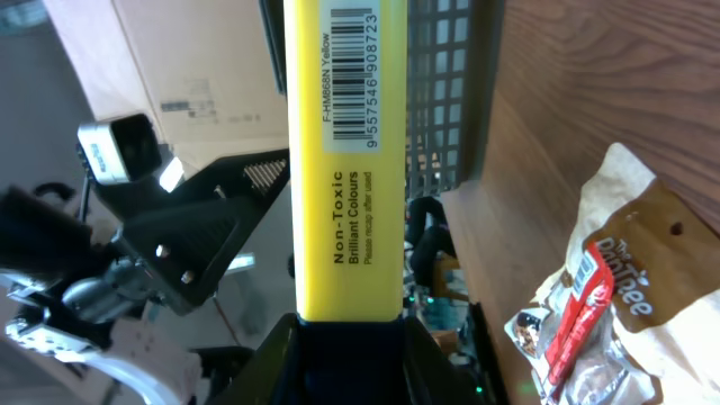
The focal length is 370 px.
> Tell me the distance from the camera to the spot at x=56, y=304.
Maybe 27.3 centimeters.
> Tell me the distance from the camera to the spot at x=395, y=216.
Maybe 8.0 centimeters.
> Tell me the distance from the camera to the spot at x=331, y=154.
Maybe 7.8 centimeters.
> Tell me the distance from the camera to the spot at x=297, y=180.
Maybe 8.0 centimeters.
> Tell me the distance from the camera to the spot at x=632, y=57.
Maybe 22.9 centimeters.
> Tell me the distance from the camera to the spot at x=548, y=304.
Maybe 32.4 centimeters.
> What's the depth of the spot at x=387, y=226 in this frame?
Maybe 8.0 centimeters.
